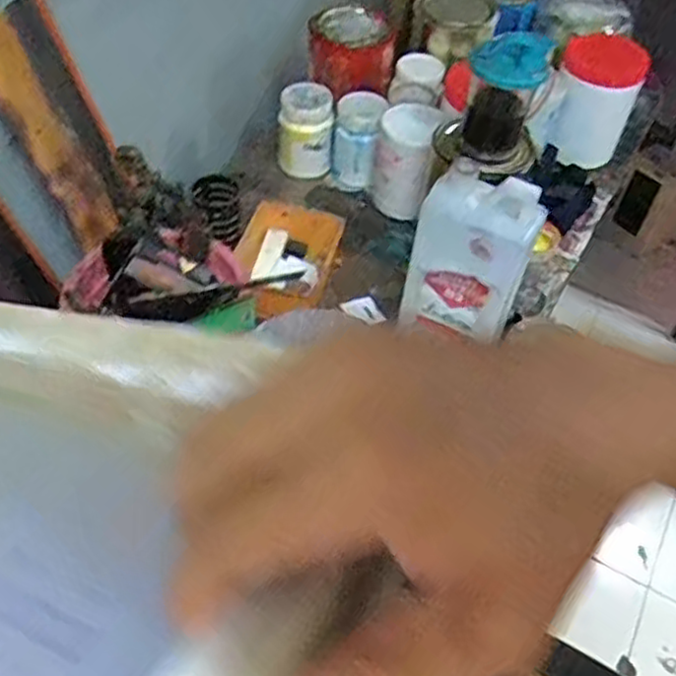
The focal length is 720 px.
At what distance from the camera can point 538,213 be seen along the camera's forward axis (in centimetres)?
59.1

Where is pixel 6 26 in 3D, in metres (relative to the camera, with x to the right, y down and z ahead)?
(-0.279, -0.262, 0.608)

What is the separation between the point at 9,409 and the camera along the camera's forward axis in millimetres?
357

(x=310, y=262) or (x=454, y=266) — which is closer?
(x=454, y=266)

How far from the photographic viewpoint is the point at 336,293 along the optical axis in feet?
2.686

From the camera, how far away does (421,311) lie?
68.8 cm

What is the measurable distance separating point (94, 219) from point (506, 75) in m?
0.422

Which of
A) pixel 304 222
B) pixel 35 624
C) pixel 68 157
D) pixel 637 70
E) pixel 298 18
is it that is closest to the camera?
pixel 35 624

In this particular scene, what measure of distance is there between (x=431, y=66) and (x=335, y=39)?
13.4cm

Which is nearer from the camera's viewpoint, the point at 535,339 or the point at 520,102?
the point at 535,339

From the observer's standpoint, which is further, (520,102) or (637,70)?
(637,70)

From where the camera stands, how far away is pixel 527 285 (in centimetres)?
82.6

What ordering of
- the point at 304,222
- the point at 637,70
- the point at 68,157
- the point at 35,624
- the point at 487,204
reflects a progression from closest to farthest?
the point at 35,624, the point at 487,204, the point at 68,157, the point at 304,222, the point at 637,70

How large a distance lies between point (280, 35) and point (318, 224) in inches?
17.14

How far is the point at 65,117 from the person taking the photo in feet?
2.216

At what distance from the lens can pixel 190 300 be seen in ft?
1.967

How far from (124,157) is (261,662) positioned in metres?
0.572

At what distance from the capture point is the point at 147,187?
67.5 centimetres

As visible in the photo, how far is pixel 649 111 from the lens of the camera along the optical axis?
43.92 inches

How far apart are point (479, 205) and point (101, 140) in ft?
1.239

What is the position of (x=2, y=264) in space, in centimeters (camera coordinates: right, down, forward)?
(-29.0, -6.3, 62.5)

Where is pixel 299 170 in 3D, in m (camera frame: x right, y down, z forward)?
(-0.050, -0.214, 0.925)

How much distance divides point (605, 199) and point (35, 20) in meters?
0.668
